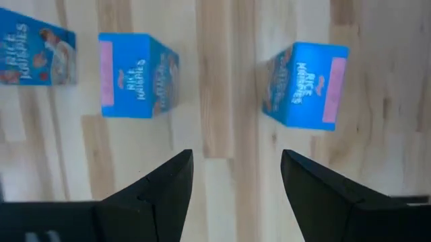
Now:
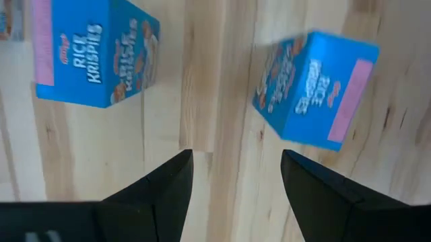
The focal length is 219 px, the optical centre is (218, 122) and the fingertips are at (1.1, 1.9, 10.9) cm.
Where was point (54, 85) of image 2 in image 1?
[114, 105]
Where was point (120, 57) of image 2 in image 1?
[156, 81]
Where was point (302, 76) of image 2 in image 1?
[293, 76]
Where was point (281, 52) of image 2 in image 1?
[278, 63]
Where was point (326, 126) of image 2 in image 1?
[320, 111]
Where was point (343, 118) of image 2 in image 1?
[332, 102]
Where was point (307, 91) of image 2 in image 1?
[299, 86]
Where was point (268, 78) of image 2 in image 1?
[270, 85]
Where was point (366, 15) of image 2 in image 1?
[346, 26]
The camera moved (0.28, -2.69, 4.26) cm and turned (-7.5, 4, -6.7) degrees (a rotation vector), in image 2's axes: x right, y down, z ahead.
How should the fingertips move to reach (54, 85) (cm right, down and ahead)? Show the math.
In image 1: (114, 105)
Lens distortion: small
Without the rotation = (114, 105) rotated by (7.5, -4, 6.7) degrees = (97, 61)
Disparity in x = 97 - 54 = 43 px
Pixels from centre = 97 - 218 = -121 px
Depth = (focal length × move right - pixels from centre × move ahead) / disparity = (219 × 0.28 - (-121) × 4.26) / 43 = (61.32 - (-515.46)) / 43 = 576.78 / 43 = 13.4 cm
Right of the camera ≈ -10.2 cm
Down from the camera ≈ -2.3 cm
From the fingertips = (right, down, depth) - fingertips = (-10.2, -2.3, 13.4) - (1.1, 1.9, 10.9) = (-11.3, -4.2, 2.5) cm
Between the fingers? no
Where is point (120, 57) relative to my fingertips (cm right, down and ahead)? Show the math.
In image 1: (156, 81)
Lens distortion: small
Without the rotation = (156, 81) rotated by (7.5, -4, 6.7) degrees = (144, 41)
Disparity in x = 144 - 120 = 24 px
Pixels from centre = 144 - 218 = -74 px
Depth = (focal length × move right - pixels from centre × move ahead) / disparity = (219 × 0.28 - (-74) × 4.26) / 24 = (61.32 - (-315.24)) / 24 = 376.56 / 24 = 15.7 cm
Right of the camera = (x - centre x) × depth / focal length = (120 - 218) × 15.7 / 219 = -7.0 cm
Down from the camera = (y - centre y) × depth / focal length = (57 - 122) × 15.7 / 219 = -4.7 cm
From the fingertips = (right, down, depth) - fingertips = (-7.0, -4.7, 15.7) - (1.1, 1.9, 10.9) = (-8.1, -6.6, 4.8) cm
Between the fingers? no
